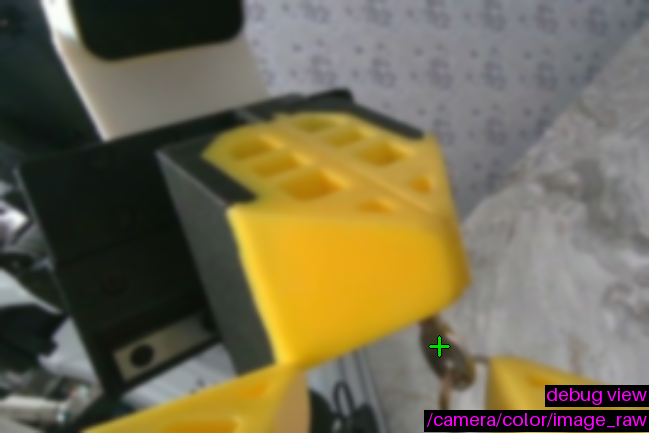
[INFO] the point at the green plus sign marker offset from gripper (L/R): 0.8 cm right
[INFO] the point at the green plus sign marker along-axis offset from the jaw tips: 0.6 cm
